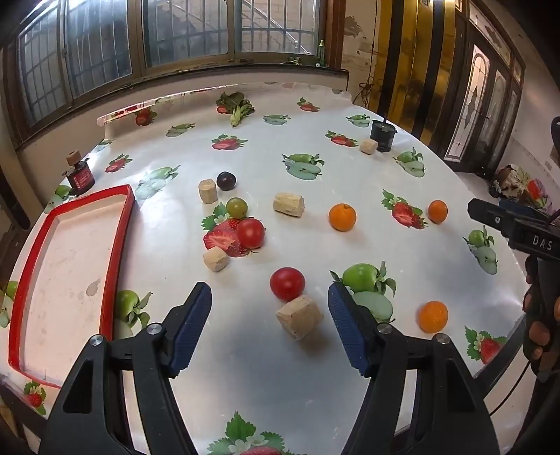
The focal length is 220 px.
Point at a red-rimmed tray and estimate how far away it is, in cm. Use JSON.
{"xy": [86, 258], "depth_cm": 21.9}
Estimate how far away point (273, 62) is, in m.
1.10
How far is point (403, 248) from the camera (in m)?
0.24
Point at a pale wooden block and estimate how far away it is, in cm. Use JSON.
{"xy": [300, 315], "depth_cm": 16.6}
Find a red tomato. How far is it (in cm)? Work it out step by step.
Location: (286, 281)
Edge pixels: (275, 295), (299, 271)
Span in pixels = sqrt((299 - 275)^2 + (295 - 271)^2) = 34 px
True span: about 3.0 cm
Distance from the camera = focal length * true span / span in pixels = 220 * 3.0 / 34 = 19.4 cm
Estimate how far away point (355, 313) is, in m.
0.09
